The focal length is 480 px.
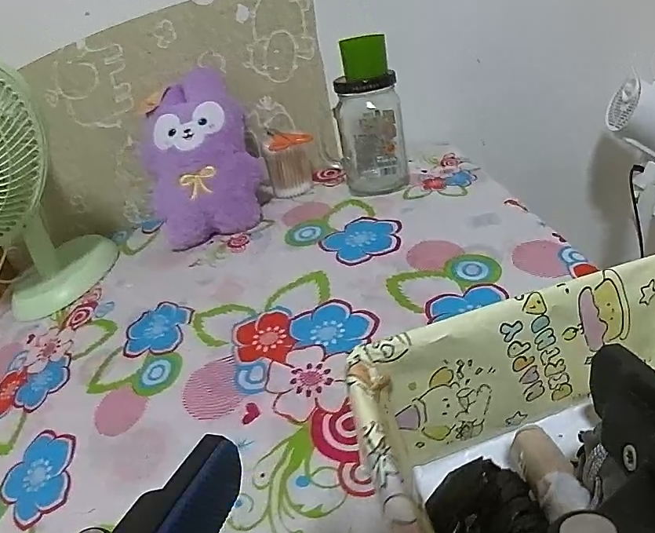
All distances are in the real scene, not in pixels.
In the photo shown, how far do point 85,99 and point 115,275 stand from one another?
0.26 meters

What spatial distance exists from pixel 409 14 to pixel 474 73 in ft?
0.45

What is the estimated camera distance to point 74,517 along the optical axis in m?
0.27

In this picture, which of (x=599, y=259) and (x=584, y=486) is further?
(x=599, y=259)

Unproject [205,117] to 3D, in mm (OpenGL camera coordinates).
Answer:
(-154, 179, -557)

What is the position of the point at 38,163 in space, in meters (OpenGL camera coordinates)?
(-0.314, 0.111, -0.440)

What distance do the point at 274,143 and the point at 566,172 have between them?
0.51 meters

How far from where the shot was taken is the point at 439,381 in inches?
8.33

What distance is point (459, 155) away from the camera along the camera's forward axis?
2.088ft

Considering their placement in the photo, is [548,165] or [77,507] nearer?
[77,507]

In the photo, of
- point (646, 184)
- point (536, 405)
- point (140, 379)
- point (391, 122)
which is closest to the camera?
point (536, 405)

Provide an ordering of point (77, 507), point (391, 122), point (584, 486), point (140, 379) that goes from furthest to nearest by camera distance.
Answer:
1. point (391, 122)
2. point (140, 379)
3. point (77, 507)
4. point (584, 486)

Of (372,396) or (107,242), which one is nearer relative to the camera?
(372,396)

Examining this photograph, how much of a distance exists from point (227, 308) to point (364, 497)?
0.781 feet

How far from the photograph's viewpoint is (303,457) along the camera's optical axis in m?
0.28

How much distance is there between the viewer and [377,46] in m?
0.50

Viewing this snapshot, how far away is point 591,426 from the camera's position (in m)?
0.23

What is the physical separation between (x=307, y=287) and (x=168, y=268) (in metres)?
0.20

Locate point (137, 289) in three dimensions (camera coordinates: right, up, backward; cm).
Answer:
(-21.5, -2.2, -51.5)

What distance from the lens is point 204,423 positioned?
12.71 inches

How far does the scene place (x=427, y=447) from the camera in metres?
0.23

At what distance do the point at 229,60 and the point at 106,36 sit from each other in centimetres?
18.2

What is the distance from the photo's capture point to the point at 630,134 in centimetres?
57.8
